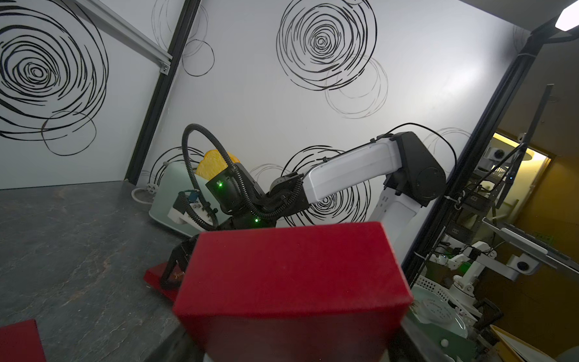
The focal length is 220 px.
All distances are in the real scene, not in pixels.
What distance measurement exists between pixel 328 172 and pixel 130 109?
27.18 inches

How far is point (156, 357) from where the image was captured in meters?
0.06

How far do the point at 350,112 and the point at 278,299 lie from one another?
713 mm

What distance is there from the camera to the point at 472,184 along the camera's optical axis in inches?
25.83

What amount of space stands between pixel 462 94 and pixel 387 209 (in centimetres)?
52.5

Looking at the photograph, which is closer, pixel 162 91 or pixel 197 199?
pixel 197 199

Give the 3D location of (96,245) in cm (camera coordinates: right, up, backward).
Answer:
(-38.7, -12.2, -44.0)

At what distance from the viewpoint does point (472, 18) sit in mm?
640

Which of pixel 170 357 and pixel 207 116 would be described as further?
pixel 207 116

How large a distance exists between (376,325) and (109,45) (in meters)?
0.80

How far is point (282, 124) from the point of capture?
2.418 ft

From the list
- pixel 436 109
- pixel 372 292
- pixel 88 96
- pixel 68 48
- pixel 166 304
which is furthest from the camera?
pixel 436 109

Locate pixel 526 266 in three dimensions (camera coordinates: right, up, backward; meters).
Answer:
(0.644, -0.216, -0.568)

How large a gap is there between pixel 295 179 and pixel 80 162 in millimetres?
657

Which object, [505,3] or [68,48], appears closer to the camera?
[68,48]

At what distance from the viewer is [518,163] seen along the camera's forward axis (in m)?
0.48

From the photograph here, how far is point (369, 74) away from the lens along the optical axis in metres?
0.69

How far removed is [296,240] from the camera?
0.08 meters

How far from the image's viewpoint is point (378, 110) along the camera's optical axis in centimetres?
69.4

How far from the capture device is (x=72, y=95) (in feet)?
1.82

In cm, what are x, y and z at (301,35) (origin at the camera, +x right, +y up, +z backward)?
(4.1, 43.4, -70.6)

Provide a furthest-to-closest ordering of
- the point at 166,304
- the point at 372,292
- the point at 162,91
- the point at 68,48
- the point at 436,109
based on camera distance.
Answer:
1. the point at 162,91
2. the point at 436,109
3. the point at 68,48
4. the point at 166,304
5. the point at 372,292

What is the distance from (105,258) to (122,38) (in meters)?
0.53
